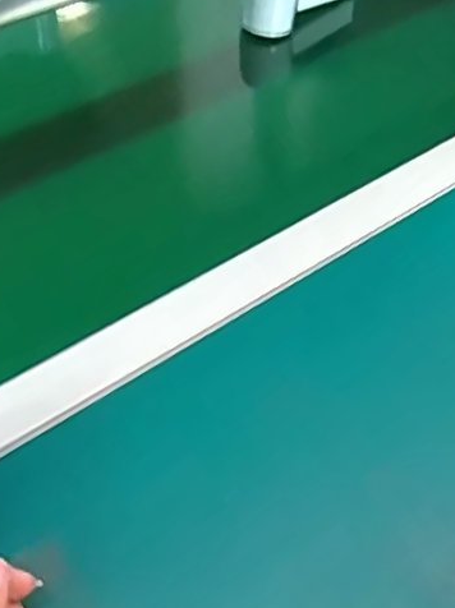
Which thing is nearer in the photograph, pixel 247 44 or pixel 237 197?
pixel 247 44

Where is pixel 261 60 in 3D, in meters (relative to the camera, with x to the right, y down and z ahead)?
(0.036, -0.259, 0.752)

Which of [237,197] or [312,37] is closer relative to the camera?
[312,37]

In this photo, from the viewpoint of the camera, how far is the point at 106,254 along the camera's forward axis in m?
1.287

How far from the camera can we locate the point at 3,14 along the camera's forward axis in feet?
2.481

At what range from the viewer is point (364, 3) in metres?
1.141

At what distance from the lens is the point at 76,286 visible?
4.206 feet

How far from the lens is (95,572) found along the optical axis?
40.7 centimetres

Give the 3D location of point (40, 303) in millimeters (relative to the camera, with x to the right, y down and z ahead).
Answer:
(-327, -2, 1259)

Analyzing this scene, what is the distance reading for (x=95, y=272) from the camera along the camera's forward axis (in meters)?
1.286

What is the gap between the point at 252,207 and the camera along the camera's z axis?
1.284m

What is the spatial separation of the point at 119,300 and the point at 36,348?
166 millimetres

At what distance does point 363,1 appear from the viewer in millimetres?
1140

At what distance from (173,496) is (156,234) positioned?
0.874 m

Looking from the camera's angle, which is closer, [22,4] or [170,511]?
[170,511]

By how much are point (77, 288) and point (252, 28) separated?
2.247 feet

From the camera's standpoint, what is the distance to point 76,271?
4.190ft

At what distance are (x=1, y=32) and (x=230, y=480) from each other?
551 millimetres

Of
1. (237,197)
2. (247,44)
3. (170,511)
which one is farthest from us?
(237,197)

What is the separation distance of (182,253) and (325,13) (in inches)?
23.87

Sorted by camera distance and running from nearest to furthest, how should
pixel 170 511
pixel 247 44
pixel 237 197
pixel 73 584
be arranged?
1. pixel 73 584
2. pixel 170 511
3. pixel 247 44
4. pixel 237 197

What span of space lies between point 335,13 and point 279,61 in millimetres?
91

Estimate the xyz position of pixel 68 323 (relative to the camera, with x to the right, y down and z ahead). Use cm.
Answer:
(-28.2, 3.4, 128.0)
